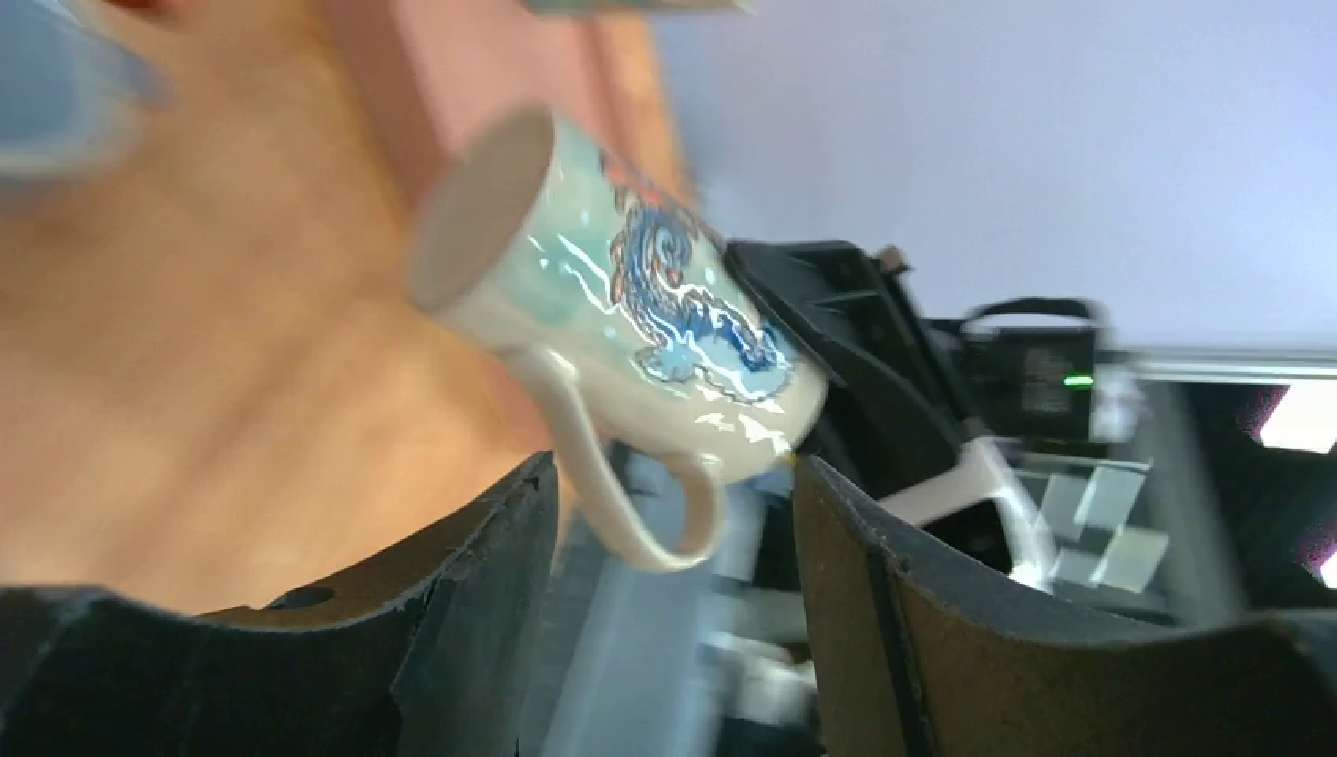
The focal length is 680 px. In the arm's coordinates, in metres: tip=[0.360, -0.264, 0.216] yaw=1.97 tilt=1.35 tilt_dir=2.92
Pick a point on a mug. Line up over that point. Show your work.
Mug: pixel (563, 261)
Spot straight below the gripper: (90, 436)
Offset right in the image ≈ 0.020 m
Offset up in the image ≈ 0.051 m
Image right, in the arm's axes = (cos(yaw), sin(yaw)) = (cos(1.97), sin(1.97)) = (-0.389, 0.921)
Image up, in the arm's axes = (-sin(yaw), cos(yaw)) = (-0.921, -0.389)
Move = offset right × image right + offset up × image up = 0.020 × (-0.389, 0.921) + 0.051 × (-0.921, -0.389) = (-0.055, -0.001) m
New position = tip + move = (0.360, -0.264) + (-0.055, -0.001) = (0.305, -0.265) m
Length of the move = √((-0.055)² + (-0.001)²) = 0.055 m
Lined up before the move (within 0.02 m)? 0.055 ≥ 0.02, so no
